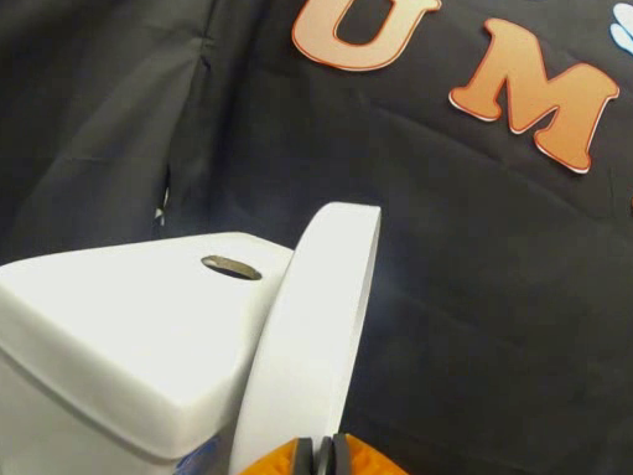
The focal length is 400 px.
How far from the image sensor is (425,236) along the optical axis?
1011 millimetres

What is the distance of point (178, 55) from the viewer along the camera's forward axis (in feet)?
3.419

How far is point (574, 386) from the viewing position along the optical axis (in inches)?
34.94

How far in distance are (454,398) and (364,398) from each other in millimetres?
270

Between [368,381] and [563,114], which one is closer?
[563,114]

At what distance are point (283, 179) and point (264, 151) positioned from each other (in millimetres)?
114

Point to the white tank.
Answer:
(112, 354)

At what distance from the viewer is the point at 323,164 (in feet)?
3.563

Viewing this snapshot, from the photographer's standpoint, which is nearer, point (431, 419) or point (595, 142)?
point (595, 142)

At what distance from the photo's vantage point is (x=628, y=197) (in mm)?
828

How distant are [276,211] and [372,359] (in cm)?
55.8

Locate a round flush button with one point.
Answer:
(231, 267)

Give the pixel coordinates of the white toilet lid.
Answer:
(310,341)

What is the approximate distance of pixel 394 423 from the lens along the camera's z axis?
3.530ft

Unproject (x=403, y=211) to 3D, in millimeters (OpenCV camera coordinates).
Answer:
(225, -80, 1025)

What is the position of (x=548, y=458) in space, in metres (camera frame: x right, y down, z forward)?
(0.738, 0.775, 0.906)

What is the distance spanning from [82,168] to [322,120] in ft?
2.243

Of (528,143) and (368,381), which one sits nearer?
(528,143)

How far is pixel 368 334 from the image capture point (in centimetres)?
108.1

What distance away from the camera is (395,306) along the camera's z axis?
3.438 ft
